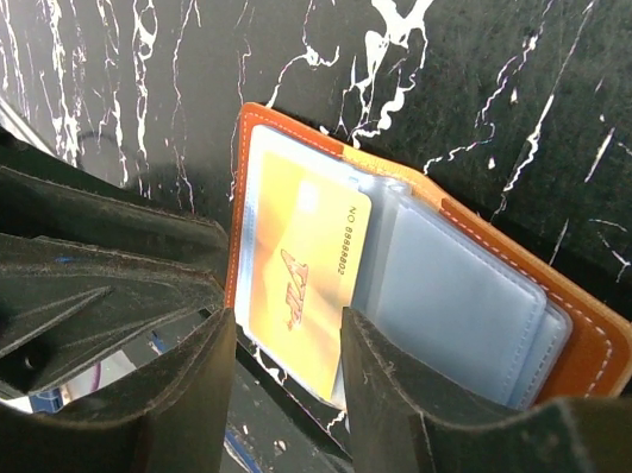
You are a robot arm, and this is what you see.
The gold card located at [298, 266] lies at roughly 0.17 m from the camera.
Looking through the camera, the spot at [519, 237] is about 0.12 m away.
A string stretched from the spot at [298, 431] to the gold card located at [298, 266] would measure 0.10 m.
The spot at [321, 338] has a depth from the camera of 0.17 m.
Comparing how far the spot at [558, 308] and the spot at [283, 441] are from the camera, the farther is the spot at [283, 441].
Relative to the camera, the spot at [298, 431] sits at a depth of 0.23 m.
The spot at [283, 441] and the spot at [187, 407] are 0.18 m apart.
